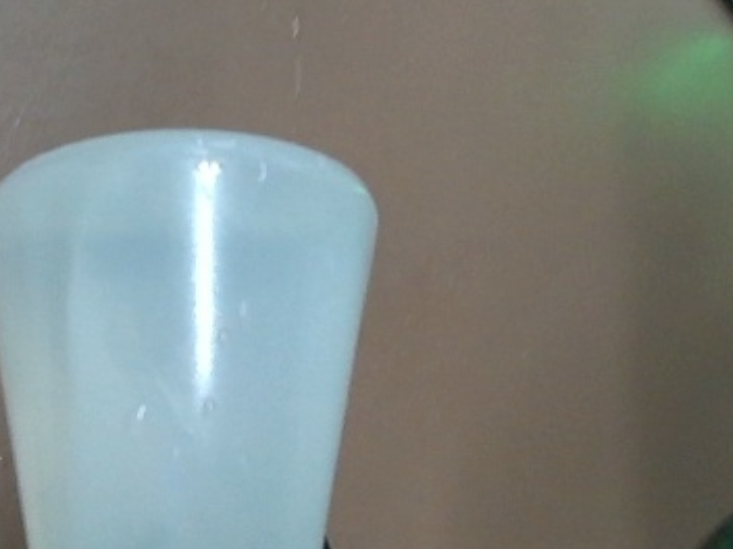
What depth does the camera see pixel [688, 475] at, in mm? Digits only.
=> 521
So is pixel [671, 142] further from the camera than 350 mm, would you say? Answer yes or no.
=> Yes
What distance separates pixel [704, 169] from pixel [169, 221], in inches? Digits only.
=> 20.2
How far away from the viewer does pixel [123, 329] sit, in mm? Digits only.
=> 113
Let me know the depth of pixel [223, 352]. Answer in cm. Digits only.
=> 11.6
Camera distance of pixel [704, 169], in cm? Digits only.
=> 55.8
